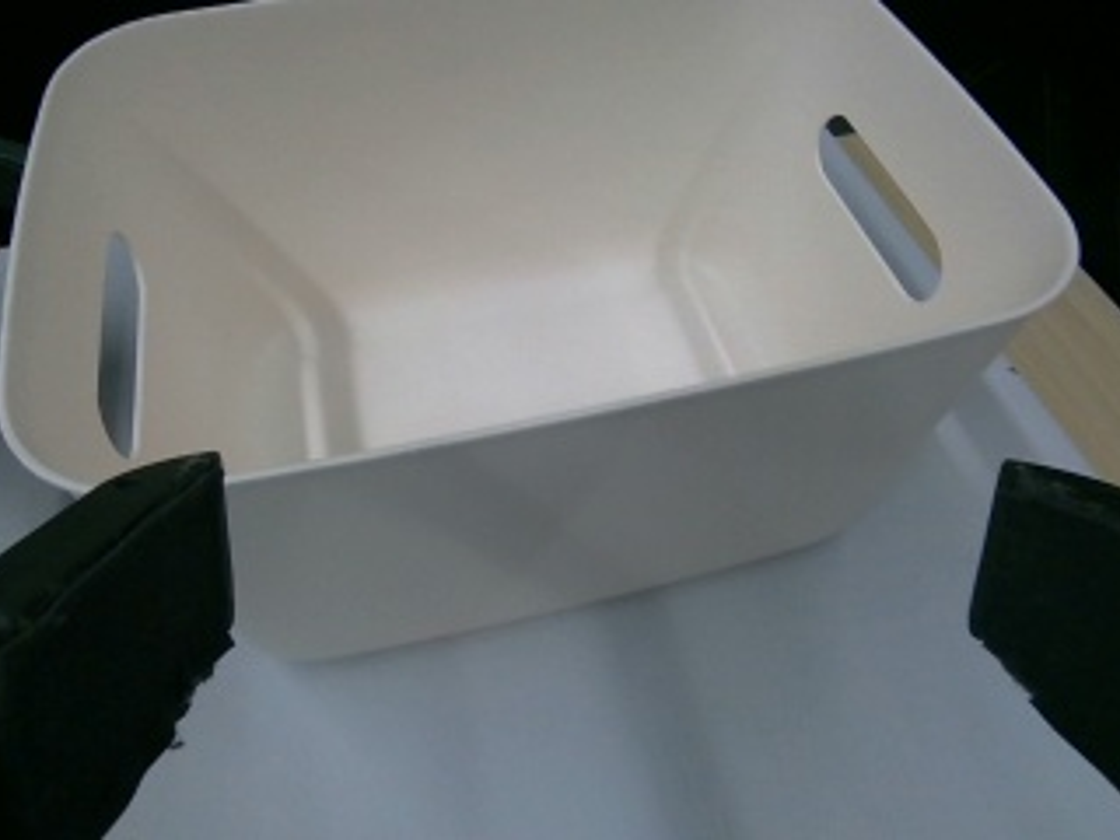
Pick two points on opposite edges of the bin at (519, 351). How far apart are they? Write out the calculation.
True size ≈ 23.2 cm
Opposite edges: (1, 329), (1016, 329)
Apparent size = 1016 - 1 = 1015 px
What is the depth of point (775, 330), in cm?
33.2
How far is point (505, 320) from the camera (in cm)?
36.1
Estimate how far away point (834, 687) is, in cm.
27.1
